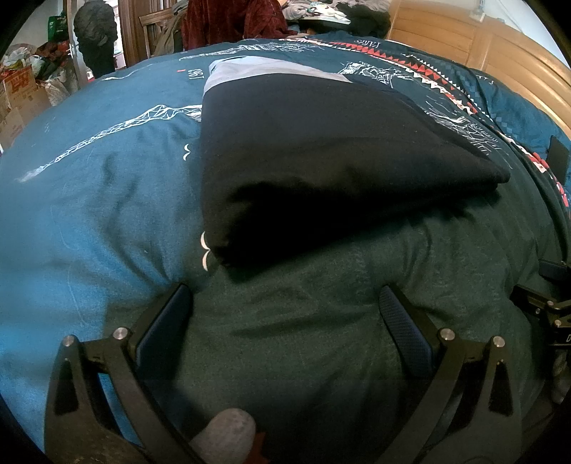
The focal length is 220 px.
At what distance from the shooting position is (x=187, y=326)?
0.09m

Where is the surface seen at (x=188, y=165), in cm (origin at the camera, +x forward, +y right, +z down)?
(14.1, -6.7, -4.6)

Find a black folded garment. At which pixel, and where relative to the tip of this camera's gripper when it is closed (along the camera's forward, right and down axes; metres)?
[321,160], offset (-0.036, 0.017, -0.066)

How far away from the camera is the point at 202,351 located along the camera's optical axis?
0.08 metres

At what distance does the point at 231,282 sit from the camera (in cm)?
10.0

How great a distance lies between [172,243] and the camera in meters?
0.11

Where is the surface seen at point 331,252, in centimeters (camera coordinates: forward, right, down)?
(10.5, 2.3, 1.1)

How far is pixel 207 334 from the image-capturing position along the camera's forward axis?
0.09 meters

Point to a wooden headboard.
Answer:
(481, 46)

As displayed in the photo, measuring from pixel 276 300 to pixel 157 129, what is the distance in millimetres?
192

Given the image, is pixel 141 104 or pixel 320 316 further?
pixel 141 104

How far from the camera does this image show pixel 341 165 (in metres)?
0.09

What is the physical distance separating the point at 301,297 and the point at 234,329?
0.03m

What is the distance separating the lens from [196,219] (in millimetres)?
116

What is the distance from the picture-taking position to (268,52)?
1.467ft

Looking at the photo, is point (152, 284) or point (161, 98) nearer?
point (152, 284)

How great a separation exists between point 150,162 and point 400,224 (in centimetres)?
18.0

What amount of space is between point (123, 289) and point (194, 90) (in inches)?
10.81

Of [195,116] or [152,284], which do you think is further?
[195,116]
